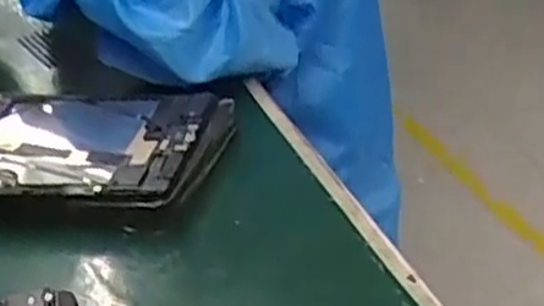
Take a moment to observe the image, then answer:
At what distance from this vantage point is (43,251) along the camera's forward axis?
53.5cm

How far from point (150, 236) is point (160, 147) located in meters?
0.079

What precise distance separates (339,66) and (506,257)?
0.809 metres

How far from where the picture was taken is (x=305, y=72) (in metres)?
0.901

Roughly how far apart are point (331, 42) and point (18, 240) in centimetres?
51.0

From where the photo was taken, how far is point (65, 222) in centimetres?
54.6

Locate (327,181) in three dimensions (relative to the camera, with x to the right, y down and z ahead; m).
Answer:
(0.040, 0.021, 0.580)

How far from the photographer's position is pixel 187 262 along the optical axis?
0.513m

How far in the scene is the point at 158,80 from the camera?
0.727m

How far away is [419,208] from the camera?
66.32 inches

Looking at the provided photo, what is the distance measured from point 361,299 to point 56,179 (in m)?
0.236

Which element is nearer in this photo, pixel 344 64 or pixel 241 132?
pixel 241 132

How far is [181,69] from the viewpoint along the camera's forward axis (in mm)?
700

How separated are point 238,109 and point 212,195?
127mm

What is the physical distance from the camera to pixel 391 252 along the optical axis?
0.490m

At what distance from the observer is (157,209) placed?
1.764 feet

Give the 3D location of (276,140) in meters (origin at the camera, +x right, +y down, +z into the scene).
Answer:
(0.004, -0.010, 0.653)

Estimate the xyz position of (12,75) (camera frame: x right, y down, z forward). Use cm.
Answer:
(-30.8, -9.1, 97.8)

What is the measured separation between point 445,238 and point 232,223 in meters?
1.132
